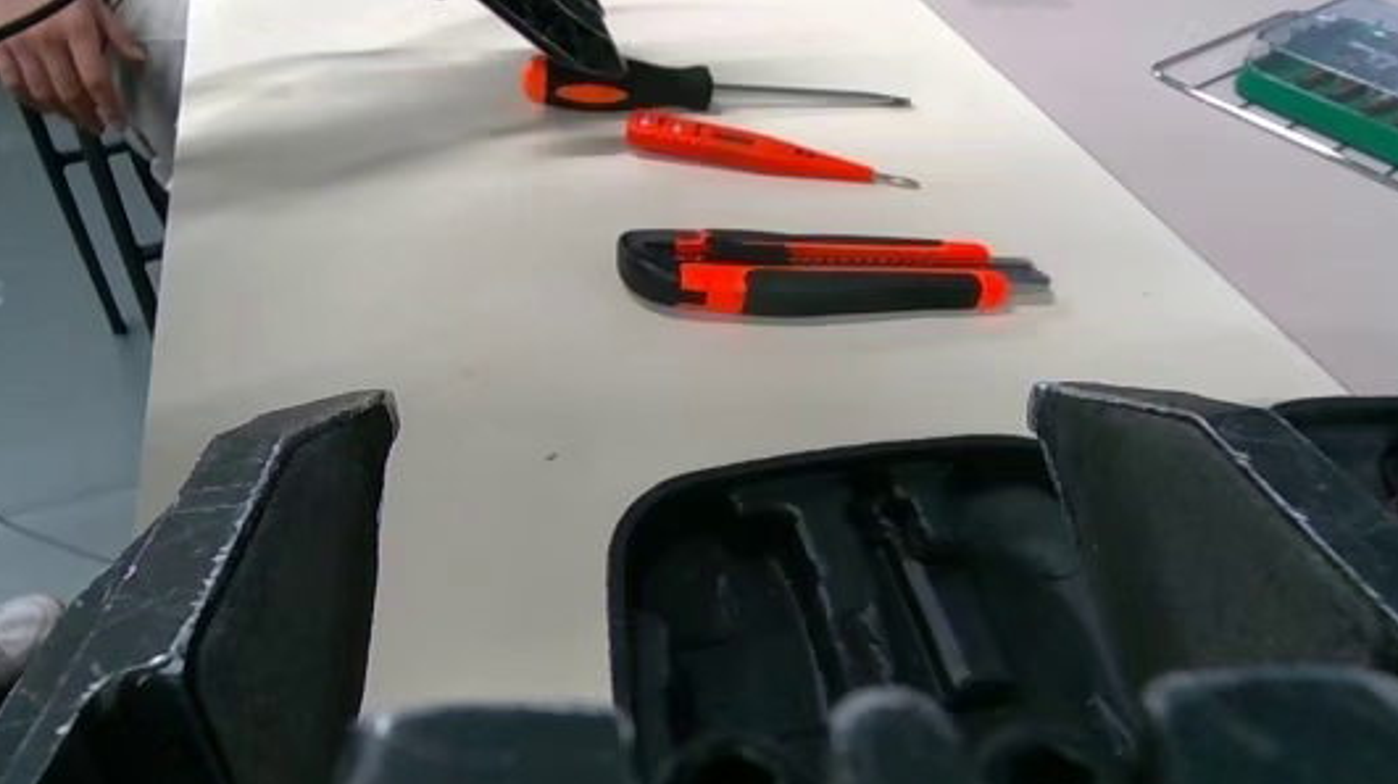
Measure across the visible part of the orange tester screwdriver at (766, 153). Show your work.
Real size ~ 12.6 cm
Opposite edges: (626, 128), (911, 180)
Apparent size = sqrt((911 - 626)**2 + (180 - 128)**2) = 290 px
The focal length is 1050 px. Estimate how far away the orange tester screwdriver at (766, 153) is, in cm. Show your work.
Depth = focal length * real size / apparent size = 1050 * 12.6 / 290 = 45.6 cm
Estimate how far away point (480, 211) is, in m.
0.418
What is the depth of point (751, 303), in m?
0.364
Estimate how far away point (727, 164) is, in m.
0.451
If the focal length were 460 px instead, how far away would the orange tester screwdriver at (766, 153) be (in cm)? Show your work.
Depth = focal length * real size / apparent size = 460 * 12.6 / 290 = 20.0 cm
